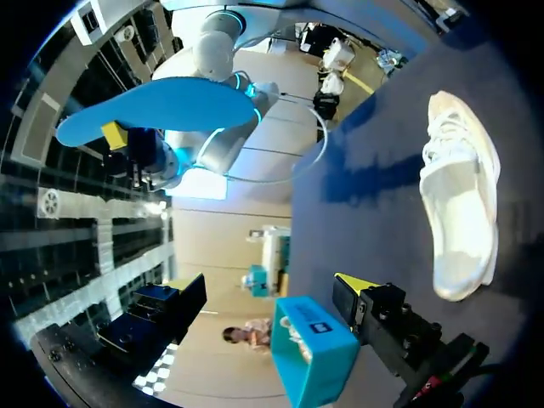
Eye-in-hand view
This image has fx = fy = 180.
**Question:** Estimate the true distance between pixel <125, 246> and pixel <182, 230>. Use metres.
**Answer:** 3.629

**Question:** Estimate the distance between the camera and pixel <407, 274>. Use metres.
**Answer:** 0.249

**Question:** Pick the nearer of pixel <125, 246> and pixel <316, 77>.
**Answer:** pixel <316, 77>

**Question:** How much distance lies between pixel <402, 232> and pixel <316, 77>, point to point in metres?
**Answer:** 2.854

**Question:** Under 5m from the camera, pixel <182, 230>?
**Answer:** yes

**Question:** farther from camera: pixel <402, 232> or pixel <310, 271>?
**Answer:** pixel <310, 271>

